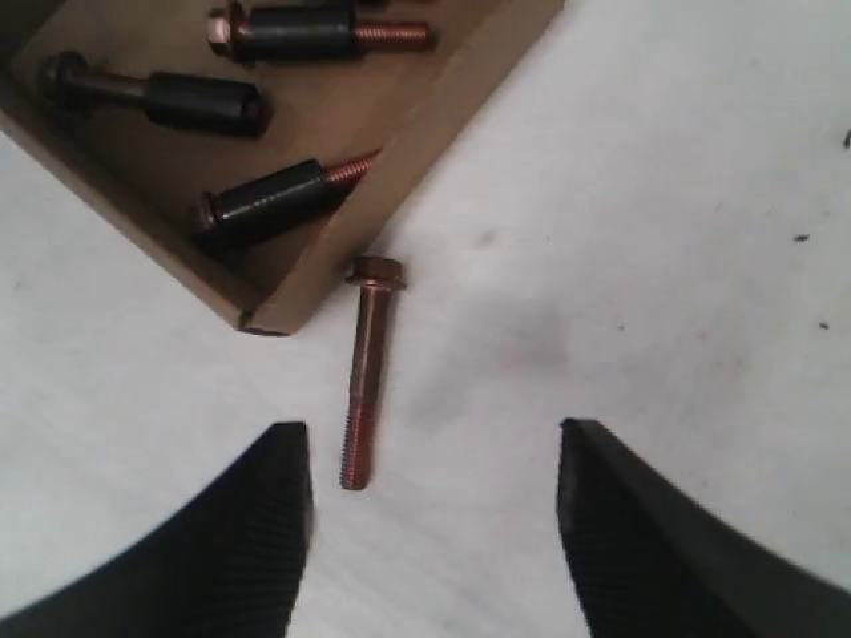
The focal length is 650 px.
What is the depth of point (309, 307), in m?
0.214
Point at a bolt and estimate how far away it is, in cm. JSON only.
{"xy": [366, 380], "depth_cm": 21.5}
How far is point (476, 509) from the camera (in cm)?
21.3
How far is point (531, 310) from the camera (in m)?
0.221
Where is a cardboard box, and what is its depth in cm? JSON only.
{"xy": [333, 251], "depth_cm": 20.0}
